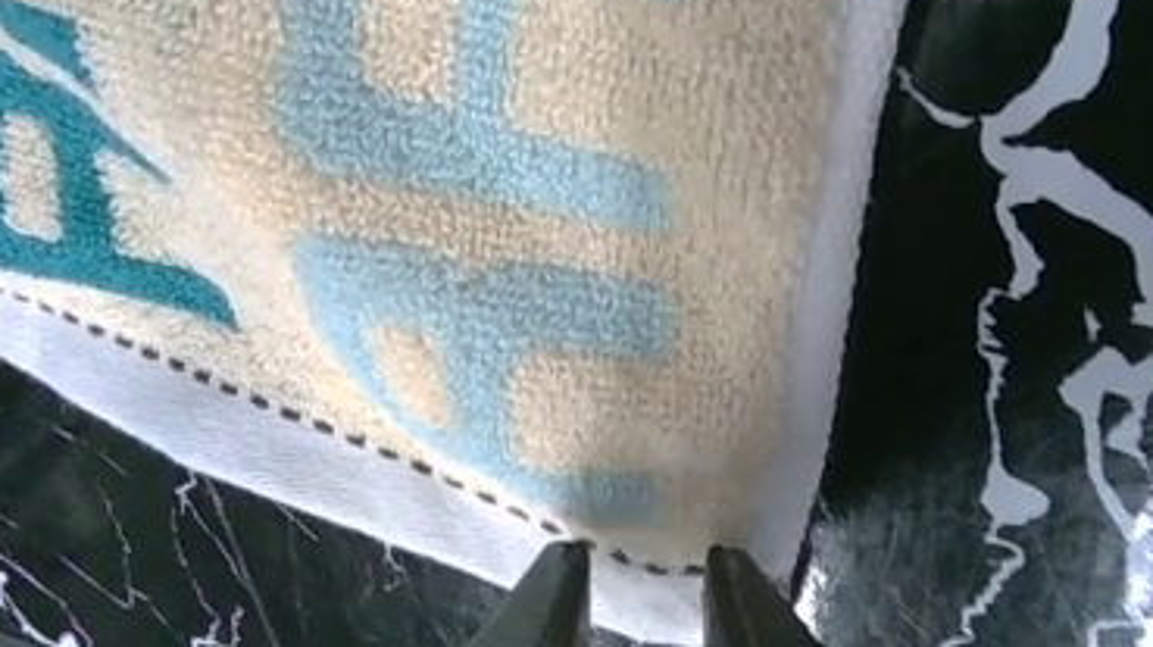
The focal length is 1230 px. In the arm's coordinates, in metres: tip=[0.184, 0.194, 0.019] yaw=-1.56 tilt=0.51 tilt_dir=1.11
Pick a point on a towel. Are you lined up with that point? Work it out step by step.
Towel: pixel (351, 57)
Where the gripper would land: (657, 558)
Error right in the picture ≈ -0.028 m
Error up in the picture ≈ 0.061 m
Picture right, in the arm's axes = (cos(yaw), sin(yaw)) = (cos(-1.56), sin(-1.56)) = (0.011, -1.000)
Picture up, in the arm's axes = (-sin(yaw), cos(yaw)) = (1.000, 0.011)
Move = error right * picture right + error up * picture up = -0.028 * (0.011, -1.000) + 0.061 * (1.000, 0.011) = (0.061, 0.029) m
Goal = tip + move = (0.184, 0.194) + (0.061, 0.029) = (0.245, 0.223) m
Distance to move = sqrt(0.061^2 + 0.029^2) = 0.068 m
Lined up (within 0.02 m)? 0.068 >= 0.02, so no
